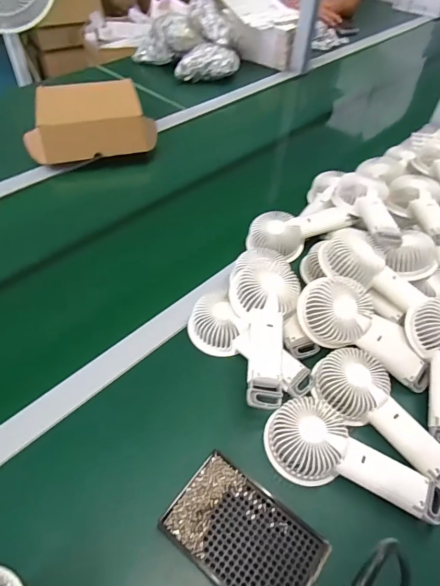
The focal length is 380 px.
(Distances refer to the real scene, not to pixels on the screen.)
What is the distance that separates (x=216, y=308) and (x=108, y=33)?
170.8cm

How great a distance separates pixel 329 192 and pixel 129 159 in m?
0.425

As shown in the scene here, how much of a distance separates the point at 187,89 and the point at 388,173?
0.638m

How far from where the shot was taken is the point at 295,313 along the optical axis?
498 millimetres

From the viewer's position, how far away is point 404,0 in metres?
1.475

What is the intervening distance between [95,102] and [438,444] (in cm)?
81.9

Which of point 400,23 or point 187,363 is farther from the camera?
point 400,23

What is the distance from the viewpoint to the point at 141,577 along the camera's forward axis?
387 mm

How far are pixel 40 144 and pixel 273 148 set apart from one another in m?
0.757

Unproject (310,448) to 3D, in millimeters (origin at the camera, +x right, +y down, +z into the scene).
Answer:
(93, 161, 396)

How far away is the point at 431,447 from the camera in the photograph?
41.1 centimetres

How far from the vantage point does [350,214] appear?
2.019ft

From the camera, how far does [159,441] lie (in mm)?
459

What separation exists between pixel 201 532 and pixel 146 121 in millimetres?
726

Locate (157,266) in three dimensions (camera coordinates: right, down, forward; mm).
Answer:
(-182, -79, 1121)

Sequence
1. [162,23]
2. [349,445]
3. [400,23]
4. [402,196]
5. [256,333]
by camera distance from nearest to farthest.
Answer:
[349,445] → [256,333] → [402,196] → [162,23] → [400,23]

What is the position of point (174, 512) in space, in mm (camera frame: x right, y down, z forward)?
(-43, 210, 367)

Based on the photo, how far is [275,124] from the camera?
1213mm

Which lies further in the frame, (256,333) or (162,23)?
(162,23)

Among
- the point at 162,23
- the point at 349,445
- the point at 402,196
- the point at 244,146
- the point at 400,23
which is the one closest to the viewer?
the point at 349,445

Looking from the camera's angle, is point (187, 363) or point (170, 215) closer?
point (187, 363)

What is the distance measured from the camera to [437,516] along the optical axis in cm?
37.3

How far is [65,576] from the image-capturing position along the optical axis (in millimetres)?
367
